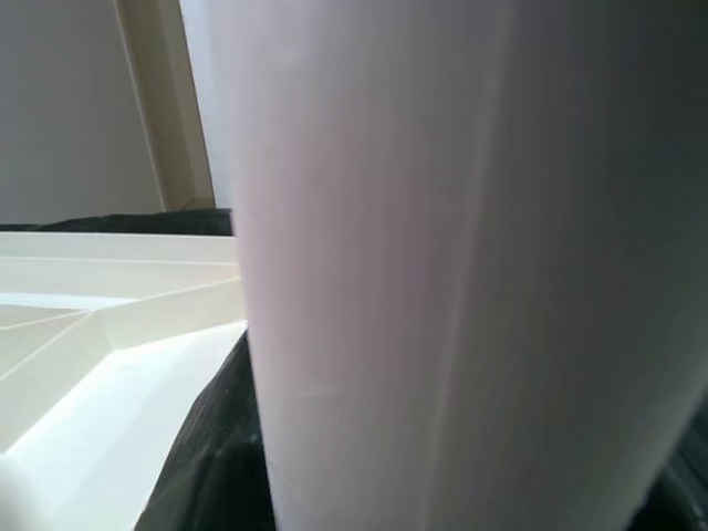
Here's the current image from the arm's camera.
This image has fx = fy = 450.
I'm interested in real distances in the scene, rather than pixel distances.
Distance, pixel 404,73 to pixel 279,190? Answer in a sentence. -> A straight line from pixel 404,73 to pixel 279,190 would be 2 cm long.
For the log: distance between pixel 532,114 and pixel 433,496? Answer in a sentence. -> The estimated distance from pixel 433,496 to pixel 532,114 is 5 cm.
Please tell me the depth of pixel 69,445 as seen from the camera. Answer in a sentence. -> The depth of pixel 69,445 is 19 cm.
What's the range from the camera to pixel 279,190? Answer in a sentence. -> From the viewpoint of this photo, pixel 279,190 is 5 cm away.
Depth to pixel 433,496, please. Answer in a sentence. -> Seen from the camera, pixel 433,496 lies at a depth of 6 cm.
